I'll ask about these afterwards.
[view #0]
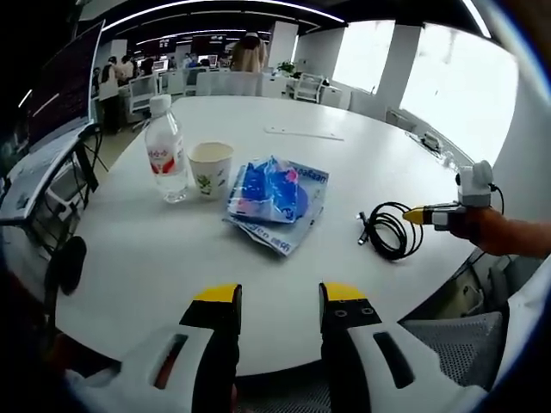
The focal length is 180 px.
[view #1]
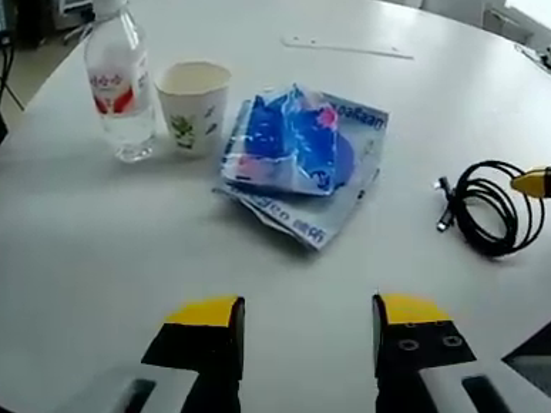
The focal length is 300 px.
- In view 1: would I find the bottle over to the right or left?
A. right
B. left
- B
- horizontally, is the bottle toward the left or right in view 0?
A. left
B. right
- A
